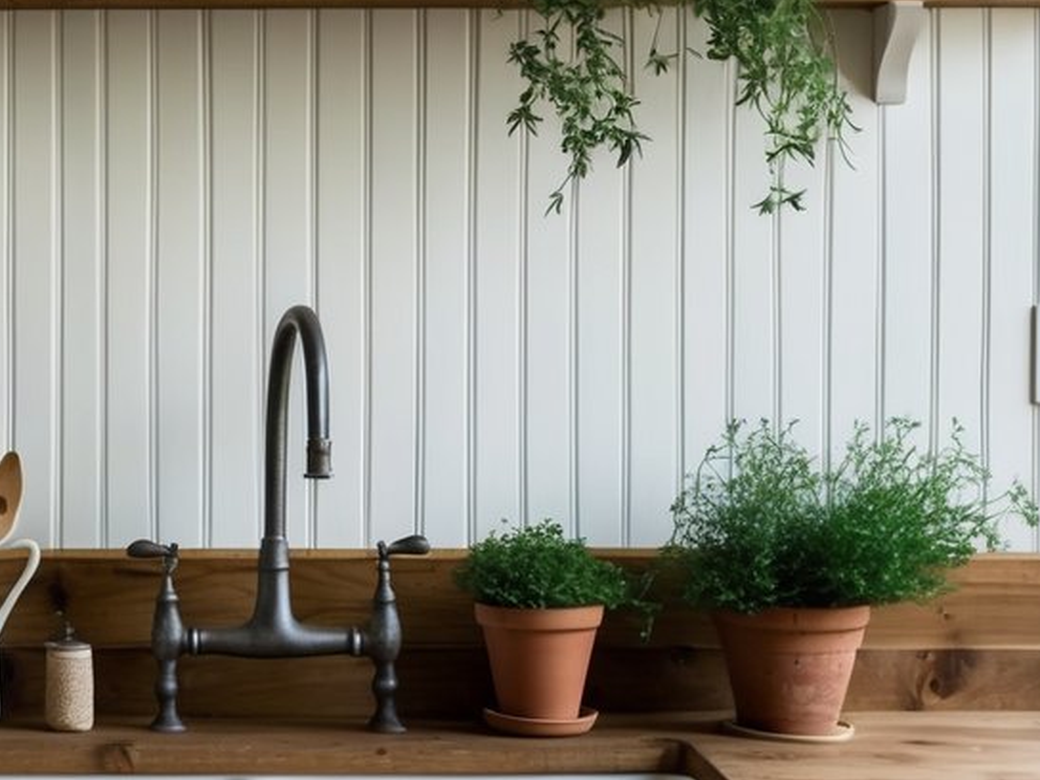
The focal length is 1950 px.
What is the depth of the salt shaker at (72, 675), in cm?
197.9
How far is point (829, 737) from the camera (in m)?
1.95
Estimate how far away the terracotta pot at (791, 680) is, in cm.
192.7
